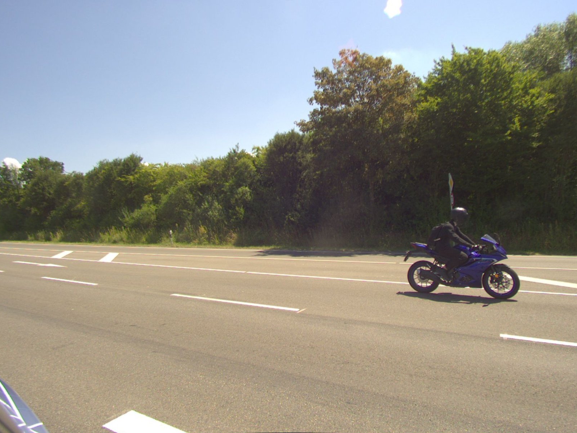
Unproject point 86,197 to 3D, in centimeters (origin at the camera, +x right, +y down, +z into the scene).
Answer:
(-2058, -189, 3692)

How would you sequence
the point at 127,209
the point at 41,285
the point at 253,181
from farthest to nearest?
the point at 127,209
the point at 253,181
the point at 41,285

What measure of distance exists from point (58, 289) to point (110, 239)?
24858mm

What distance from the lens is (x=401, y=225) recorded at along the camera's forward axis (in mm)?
19241

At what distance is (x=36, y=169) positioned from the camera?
47.1m

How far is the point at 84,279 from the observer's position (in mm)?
10393

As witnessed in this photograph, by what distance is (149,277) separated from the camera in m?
10.5

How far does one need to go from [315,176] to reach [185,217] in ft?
39.1

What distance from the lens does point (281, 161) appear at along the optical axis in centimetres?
2294

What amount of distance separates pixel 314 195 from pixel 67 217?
30.6 meters

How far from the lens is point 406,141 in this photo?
19662mm

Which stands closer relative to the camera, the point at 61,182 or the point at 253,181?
the point at 253,181

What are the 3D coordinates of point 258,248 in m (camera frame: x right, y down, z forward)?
(-1.76, 1.85, 21.43)

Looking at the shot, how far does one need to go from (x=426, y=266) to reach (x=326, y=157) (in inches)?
460

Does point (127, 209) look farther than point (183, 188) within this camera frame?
Yes

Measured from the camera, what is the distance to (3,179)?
49.3m

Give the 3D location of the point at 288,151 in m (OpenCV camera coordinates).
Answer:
(0.00, -4.11, 23.53)

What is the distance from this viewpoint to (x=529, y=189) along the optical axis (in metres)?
16.5

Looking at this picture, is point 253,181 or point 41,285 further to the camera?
point 253,181

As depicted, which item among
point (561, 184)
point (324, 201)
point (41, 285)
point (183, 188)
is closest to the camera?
point (41, 285)

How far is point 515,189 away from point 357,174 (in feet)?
25.4

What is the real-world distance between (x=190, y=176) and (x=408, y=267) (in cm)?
2478

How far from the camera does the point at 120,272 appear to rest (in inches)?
474
